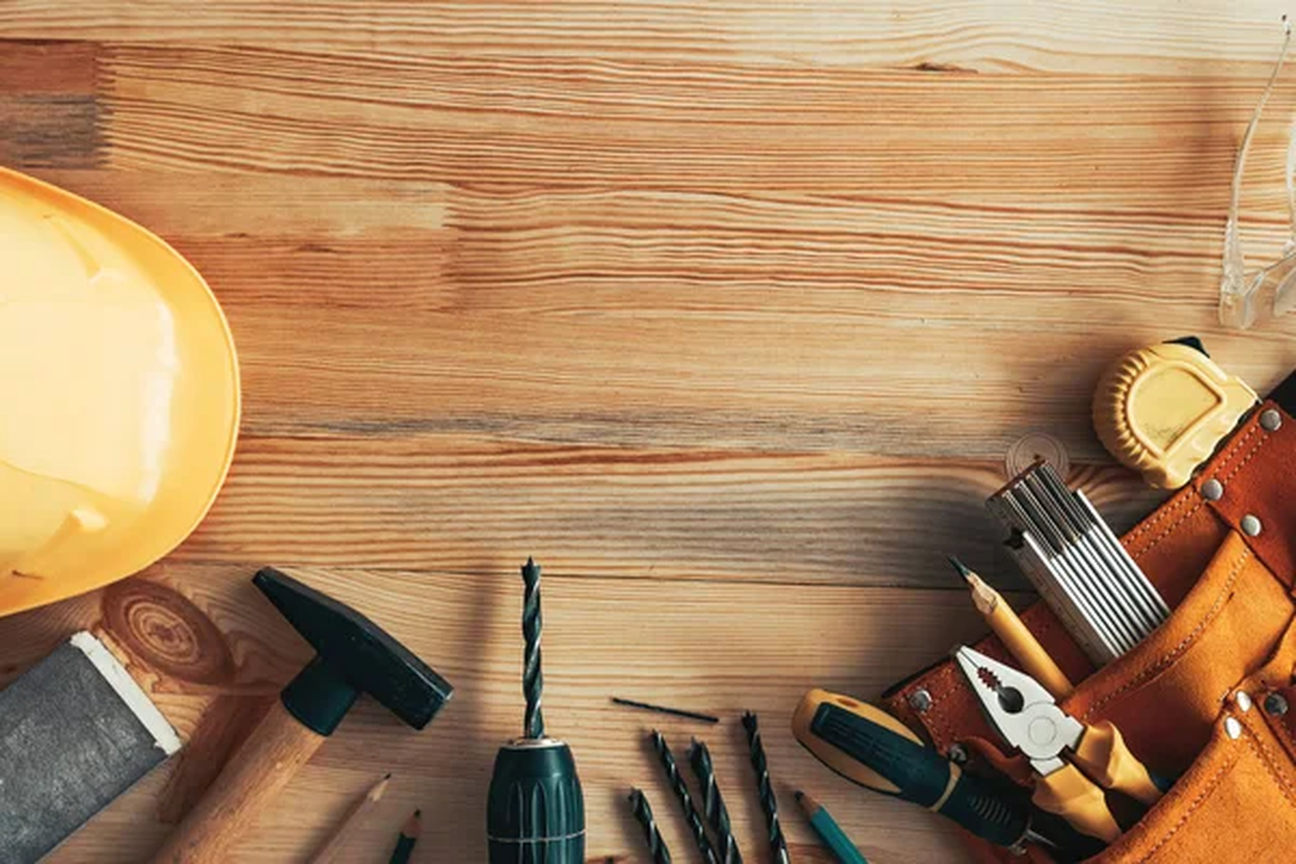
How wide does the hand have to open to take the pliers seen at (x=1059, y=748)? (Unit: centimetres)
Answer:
Roughly 4.6 centimetres.
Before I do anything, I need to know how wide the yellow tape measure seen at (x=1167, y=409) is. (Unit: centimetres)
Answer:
Just about 7.4 centimetres.
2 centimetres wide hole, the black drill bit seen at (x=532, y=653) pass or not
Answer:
Yes.
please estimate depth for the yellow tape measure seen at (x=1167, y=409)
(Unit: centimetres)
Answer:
Around 83.8 centimetres.
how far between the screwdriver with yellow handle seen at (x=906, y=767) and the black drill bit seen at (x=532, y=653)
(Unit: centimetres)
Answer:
Roughly 18.1 centimetres in a straight line.
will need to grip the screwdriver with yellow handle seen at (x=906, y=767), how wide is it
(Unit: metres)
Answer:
0.028 metres
